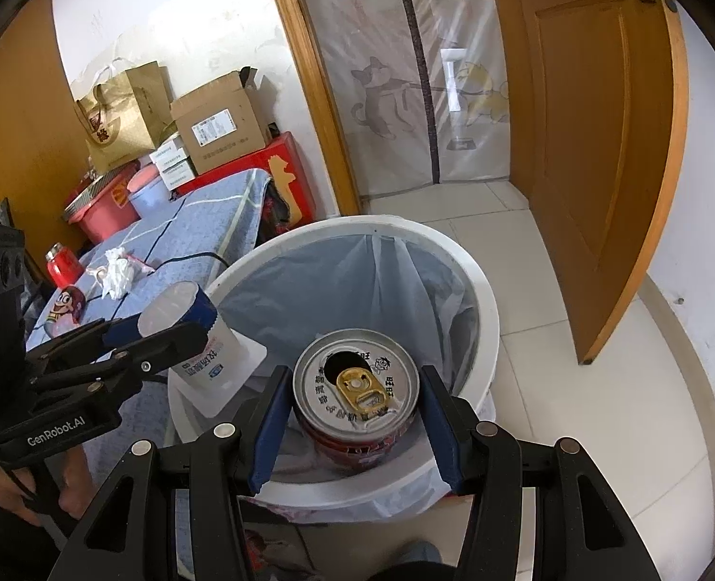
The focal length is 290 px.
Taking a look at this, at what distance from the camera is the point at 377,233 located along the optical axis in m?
0.265

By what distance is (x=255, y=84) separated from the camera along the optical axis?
74.9cm

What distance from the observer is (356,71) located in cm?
94.8

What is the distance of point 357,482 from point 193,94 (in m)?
0.940

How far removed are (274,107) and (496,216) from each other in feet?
3.072

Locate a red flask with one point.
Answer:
(58,265)

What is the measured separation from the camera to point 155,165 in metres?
0.717

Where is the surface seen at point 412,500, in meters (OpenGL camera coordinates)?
(0.037, -0.139, -0.157)

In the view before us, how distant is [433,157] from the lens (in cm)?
124.0

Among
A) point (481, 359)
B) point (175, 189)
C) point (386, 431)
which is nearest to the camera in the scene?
point (386, 431)

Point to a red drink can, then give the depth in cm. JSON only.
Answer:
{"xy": [354, 433], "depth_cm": 9.5}

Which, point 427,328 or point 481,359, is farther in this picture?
point 427,328

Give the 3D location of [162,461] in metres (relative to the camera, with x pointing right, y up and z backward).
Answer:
(-0.056, -0.048, -0.059)

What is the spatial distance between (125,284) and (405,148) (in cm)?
122.9

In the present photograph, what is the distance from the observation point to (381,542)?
0.437 meters

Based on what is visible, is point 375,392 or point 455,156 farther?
point 455,156

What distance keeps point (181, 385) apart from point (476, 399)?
0.602ft

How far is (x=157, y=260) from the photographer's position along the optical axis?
0.322 meters

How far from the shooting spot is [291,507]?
0.111 meters
